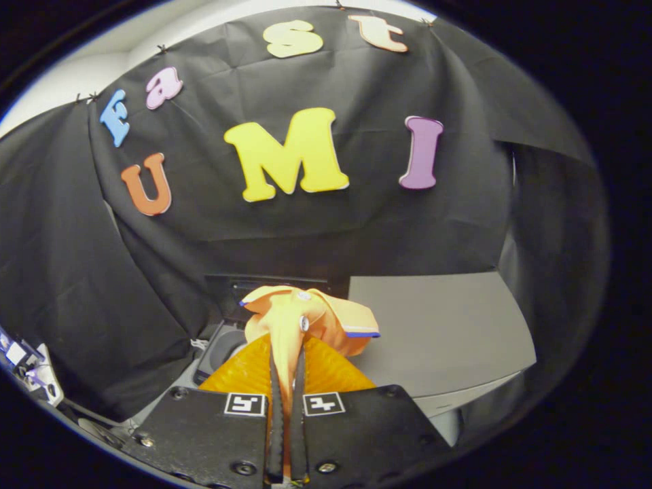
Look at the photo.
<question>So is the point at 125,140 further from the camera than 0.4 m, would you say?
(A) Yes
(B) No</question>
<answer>A</answer>
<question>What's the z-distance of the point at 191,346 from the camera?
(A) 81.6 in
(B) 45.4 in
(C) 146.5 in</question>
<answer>B</answer>
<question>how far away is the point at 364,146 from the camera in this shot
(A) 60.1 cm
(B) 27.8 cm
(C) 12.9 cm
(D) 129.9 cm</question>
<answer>A</answer>
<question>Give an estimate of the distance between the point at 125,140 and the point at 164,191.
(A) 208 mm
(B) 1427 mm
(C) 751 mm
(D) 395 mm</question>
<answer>D</answer>
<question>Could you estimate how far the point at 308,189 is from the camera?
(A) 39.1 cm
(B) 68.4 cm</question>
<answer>B</answer>
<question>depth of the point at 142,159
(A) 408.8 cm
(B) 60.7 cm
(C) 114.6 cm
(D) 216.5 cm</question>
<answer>B</answer>
